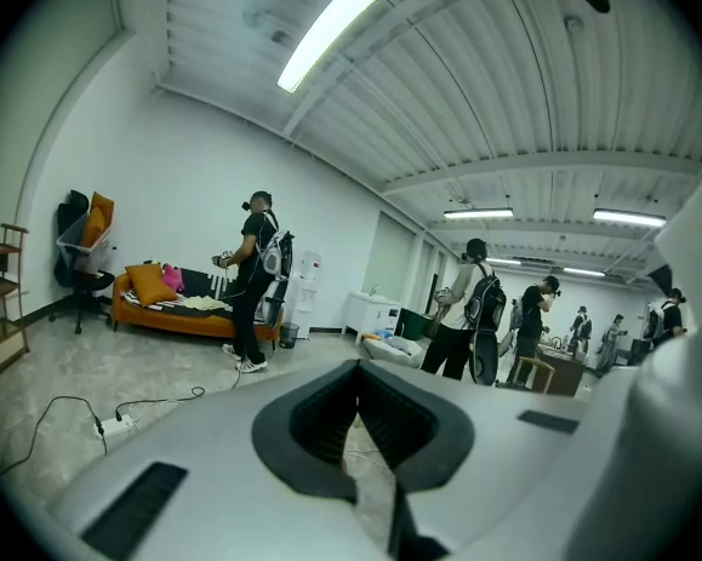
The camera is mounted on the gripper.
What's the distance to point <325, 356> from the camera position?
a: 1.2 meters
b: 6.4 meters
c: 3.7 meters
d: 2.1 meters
d: 2.1 meters
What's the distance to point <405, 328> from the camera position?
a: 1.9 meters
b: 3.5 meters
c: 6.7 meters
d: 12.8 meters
b: 3.5 meters
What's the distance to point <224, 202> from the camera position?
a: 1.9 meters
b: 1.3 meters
a: 1.9 meters
